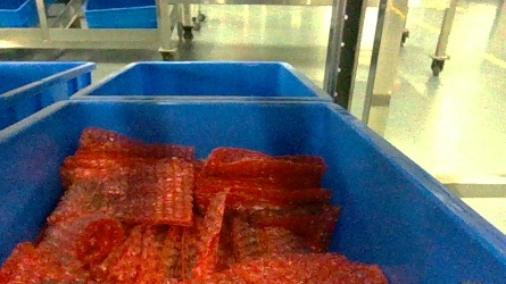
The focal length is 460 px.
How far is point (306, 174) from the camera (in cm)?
51.5
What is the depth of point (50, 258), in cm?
33.9
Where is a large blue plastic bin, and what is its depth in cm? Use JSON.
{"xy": [154, 78], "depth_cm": 98.4}
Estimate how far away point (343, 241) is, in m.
0.475
